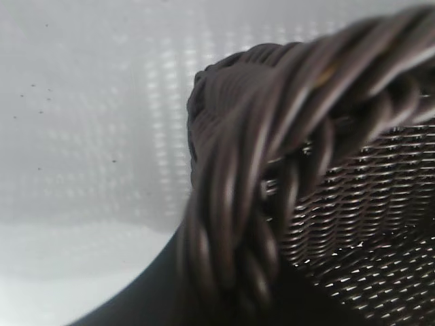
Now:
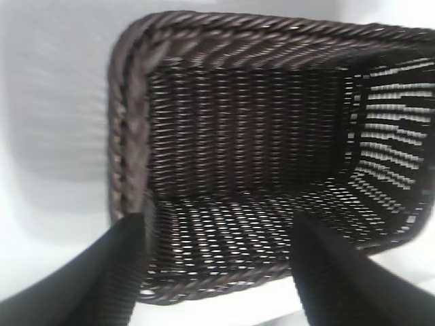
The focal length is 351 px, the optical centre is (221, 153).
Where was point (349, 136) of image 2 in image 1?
out of view
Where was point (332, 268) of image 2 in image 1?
on the gripper
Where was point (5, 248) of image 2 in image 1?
out of view
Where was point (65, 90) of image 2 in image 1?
[57, 106]
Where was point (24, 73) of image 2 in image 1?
out of view
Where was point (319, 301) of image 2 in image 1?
on the gripper
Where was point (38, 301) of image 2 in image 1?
on the gripper
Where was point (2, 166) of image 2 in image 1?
out of view
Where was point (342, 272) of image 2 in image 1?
on the gripper
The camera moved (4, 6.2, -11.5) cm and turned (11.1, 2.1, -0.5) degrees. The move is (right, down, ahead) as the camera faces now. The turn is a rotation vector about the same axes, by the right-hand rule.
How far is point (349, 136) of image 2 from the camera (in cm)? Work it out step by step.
In image 1: out of view, so can't triangulate
Depth ~ 40.3 cm
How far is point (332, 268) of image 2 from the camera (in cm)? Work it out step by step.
In image 1: it moves with the camera, so can't triangulate
Depth ~ 8.9 cm
